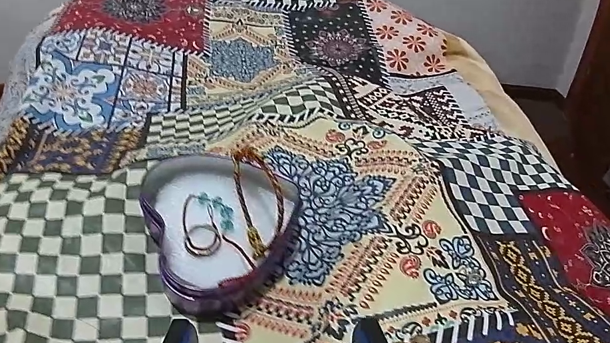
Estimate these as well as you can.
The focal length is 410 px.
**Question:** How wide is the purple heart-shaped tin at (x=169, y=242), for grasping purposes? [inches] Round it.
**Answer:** About 4 inches.

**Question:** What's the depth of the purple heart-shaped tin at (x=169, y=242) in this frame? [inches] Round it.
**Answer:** About 9 inches.

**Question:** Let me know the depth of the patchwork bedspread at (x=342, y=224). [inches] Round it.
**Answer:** About 11 inches.

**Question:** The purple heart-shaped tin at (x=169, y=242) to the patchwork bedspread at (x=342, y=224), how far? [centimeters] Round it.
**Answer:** About 11 centimeters.

